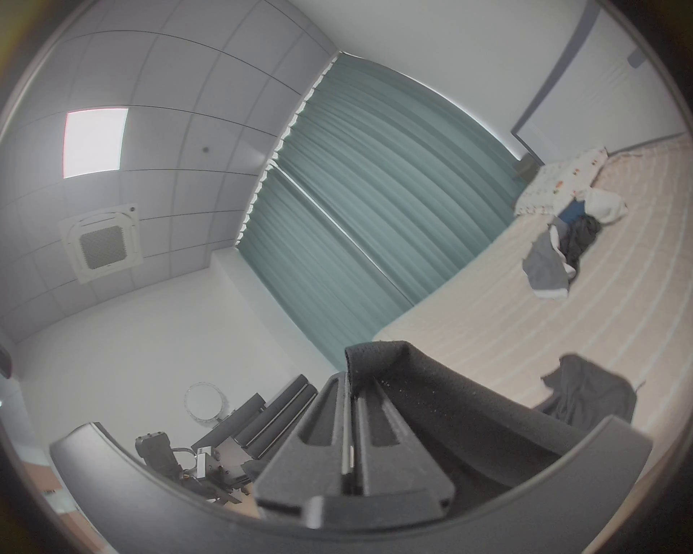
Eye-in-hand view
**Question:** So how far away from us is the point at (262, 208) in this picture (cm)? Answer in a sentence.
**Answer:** Along the camera's viewing axis, the point at (262, 208) is 251.8cm out.

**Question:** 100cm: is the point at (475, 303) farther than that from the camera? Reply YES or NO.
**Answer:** NO.

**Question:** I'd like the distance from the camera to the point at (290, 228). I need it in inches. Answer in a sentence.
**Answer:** In this image, the depth of the point at (290, 228) is roughly 93.9in.

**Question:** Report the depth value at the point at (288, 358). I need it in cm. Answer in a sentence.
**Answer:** Along the camera's viewing axis, the point at (288, 358) is 244.3cm out.

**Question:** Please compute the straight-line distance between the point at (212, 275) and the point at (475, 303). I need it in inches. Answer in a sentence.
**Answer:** From the point at (212, 275) to the point at (475, 303) it is 140.9in.

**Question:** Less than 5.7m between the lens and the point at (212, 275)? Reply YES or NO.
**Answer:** YES.

